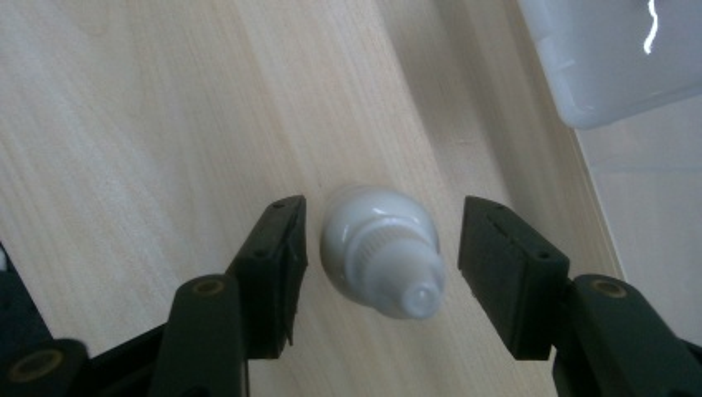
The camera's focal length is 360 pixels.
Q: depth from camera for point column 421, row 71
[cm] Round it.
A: 14 cm
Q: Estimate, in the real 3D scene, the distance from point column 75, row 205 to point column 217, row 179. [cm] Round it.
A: 5 cm
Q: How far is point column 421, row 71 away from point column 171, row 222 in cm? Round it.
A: 11 cm
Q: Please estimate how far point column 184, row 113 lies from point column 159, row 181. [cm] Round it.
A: 3 cm
